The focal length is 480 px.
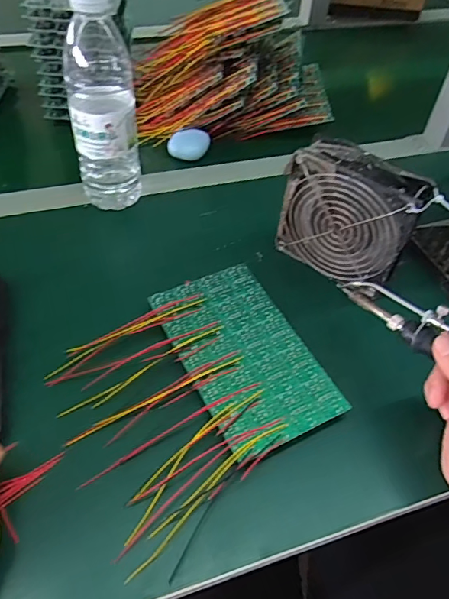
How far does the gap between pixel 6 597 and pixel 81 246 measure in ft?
1.05

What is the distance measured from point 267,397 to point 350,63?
93.8 cm

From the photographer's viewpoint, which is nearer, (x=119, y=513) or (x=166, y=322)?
(x=119, y=513)

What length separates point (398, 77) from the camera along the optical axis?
1054mm

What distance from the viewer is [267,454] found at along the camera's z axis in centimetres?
35.5

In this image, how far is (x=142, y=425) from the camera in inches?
14.50

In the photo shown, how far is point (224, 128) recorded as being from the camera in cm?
64.7

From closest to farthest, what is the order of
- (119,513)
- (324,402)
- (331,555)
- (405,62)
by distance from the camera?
(119,513)
(324,402)
(331,555)
(405,62)

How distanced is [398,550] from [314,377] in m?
0.15

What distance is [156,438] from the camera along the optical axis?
0.36 m

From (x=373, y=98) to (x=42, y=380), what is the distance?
1.00 m

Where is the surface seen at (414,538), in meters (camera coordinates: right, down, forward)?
(0.152, 0.191, 0.381)

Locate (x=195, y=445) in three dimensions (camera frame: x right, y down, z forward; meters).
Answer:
(-0.022, 0.109, 0.355)

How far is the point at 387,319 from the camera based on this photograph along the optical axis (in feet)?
1.24

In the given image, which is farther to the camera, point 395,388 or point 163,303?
point 163,303

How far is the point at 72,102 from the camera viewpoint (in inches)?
17.98

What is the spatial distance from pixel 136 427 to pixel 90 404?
0.145 feet

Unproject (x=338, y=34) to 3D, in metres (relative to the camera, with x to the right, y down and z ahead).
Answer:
(0.244, -0.565, 1.016)

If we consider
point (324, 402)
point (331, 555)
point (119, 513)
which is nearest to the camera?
point (119, 513)

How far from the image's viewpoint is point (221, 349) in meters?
0.41

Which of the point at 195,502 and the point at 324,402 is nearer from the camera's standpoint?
the point at 195,502

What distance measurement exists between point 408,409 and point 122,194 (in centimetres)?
37.2

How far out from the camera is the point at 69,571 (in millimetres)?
311
